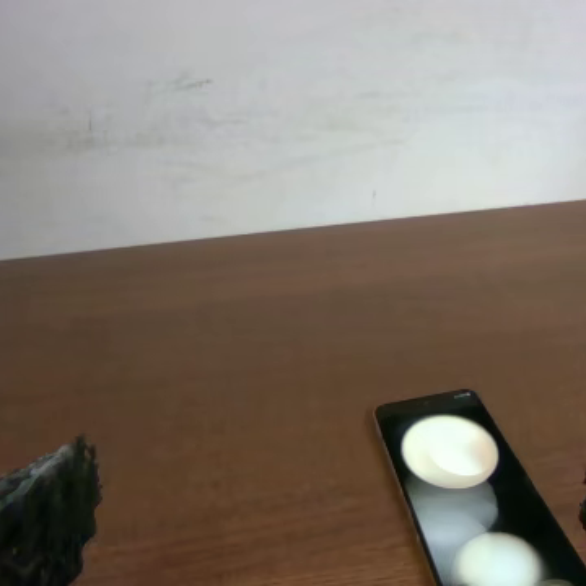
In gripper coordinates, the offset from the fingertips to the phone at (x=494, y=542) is 70 mm to the right, 152 mm down and 109 mm forward.
